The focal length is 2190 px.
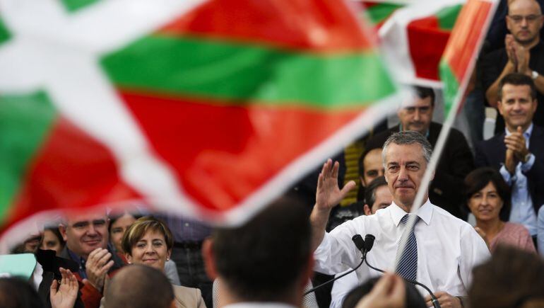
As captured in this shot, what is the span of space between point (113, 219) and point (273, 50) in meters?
10.7

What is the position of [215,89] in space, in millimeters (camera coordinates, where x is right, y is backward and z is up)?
(-199, -7750, 228)

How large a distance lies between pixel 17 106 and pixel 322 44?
3.70ft

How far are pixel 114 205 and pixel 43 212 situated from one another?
250 mm

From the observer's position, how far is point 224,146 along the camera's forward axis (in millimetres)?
7586

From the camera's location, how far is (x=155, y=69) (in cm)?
769

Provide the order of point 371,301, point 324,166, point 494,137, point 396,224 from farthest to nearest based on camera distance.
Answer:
point 494,137 → point 396,224 → point 324,166 → point 371,301

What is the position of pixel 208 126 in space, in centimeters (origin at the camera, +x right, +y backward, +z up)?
(-22, -764, 10)

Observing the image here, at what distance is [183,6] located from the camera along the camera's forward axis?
7.84 metres

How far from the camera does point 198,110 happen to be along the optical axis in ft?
25.2

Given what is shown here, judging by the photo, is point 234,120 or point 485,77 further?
point 485,77

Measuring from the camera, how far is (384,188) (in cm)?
1641

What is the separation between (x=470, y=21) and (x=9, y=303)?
10.1ft

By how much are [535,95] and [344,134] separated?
11.5 metres

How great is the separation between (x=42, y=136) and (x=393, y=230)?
6.88 m

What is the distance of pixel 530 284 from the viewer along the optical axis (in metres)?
6.93

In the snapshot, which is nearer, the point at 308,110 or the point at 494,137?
the point at 308,110

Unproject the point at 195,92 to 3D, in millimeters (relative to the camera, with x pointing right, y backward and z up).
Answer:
(-269, -7699, 216)

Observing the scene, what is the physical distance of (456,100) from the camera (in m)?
9.76

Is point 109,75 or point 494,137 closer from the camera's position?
point 109,75

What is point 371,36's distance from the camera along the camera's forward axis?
26.8ft

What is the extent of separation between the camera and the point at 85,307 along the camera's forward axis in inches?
607

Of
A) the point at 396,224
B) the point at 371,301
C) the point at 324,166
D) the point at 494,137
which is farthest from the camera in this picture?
the point at 494,137
